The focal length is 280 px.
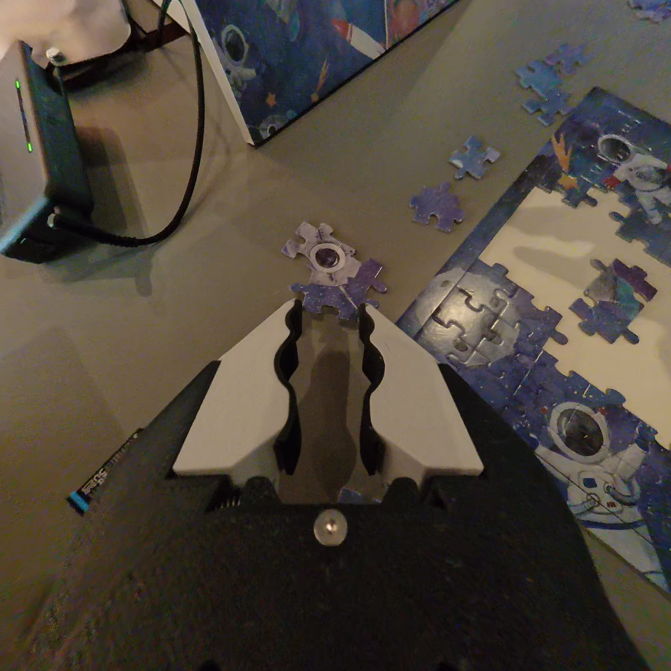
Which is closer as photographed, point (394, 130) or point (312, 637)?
point (312, 637)

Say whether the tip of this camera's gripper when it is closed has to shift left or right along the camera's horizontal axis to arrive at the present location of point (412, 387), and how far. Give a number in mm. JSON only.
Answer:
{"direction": "right", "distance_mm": 23}

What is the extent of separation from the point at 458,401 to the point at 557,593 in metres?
0.04

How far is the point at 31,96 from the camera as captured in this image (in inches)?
6.25

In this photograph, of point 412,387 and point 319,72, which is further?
point 319,72

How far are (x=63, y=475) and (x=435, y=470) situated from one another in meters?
0.18

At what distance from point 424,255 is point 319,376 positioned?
105 millimetres

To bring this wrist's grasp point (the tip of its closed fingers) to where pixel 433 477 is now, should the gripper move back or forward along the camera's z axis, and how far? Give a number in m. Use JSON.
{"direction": "back", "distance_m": 0.090}

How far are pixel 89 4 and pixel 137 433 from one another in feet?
1.11

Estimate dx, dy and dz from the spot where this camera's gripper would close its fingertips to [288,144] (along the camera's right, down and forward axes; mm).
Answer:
(-35, -128, 57)

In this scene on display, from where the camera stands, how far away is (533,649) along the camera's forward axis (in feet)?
0.12

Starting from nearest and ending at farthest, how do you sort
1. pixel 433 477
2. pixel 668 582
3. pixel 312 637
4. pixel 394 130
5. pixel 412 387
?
1. pixel 312 637
2. pixel 433 477
3. pixel 412 387
4. pixel 668 582
5. pixel 394 130

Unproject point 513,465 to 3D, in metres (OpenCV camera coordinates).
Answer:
(0.041, 0.030, 0.064)

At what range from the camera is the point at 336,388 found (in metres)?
0.16

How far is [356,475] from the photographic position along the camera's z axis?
147 millimetres

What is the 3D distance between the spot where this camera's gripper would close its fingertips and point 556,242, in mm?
163

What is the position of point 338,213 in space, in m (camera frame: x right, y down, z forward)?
(0.002, -0.084, 0.194)

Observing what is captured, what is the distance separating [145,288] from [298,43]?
190 millimetres

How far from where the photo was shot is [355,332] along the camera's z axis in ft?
0.56

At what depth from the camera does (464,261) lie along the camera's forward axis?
185 millimetres

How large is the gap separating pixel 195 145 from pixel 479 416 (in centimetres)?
22.6

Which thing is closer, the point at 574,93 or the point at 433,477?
the point at 433,477

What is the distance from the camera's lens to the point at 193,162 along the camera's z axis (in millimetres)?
186

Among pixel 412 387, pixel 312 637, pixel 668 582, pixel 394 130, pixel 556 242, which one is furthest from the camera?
pixel 394 130

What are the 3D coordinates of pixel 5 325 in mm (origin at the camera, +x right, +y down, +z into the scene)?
(-192, -6, 164)

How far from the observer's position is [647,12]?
0.875 feet

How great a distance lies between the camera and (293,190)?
7.78 inches
